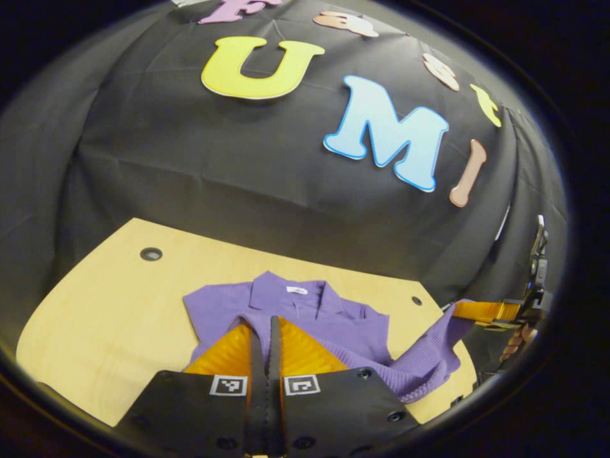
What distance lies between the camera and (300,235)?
637 millimetres

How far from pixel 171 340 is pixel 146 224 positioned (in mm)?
458

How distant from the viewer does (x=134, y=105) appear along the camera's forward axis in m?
0.383

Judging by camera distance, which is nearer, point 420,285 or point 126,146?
point 126,146

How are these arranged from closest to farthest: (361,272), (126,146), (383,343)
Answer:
(383,343)
(126,146)
(361,272)

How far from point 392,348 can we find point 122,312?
0.619 metres

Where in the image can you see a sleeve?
[431,356]

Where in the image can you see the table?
[113, 317]

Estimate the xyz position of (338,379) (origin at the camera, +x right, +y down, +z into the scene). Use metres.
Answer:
(0.019, 0.071, 0.063)

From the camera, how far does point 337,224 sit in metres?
0.635

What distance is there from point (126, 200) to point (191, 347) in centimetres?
62.9

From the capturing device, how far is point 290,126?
0.500m

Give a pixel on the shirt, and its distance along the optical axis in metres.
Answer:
[304, 312], 0.454 metres

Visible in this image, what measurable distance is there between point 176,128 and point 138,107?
0.718 ft

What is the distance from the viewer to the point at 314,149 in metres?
0.528

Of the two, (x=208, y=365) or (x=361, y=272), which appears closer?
(x=208, y=365)

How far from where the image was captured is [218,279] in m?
0.442

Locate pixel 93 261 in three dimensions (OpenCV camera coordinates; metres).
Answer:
(-0.485, 0.087, 0.274)

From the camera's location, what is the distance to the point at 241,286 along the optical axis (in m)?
0.444

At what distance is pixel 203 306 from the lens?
34.2 cm
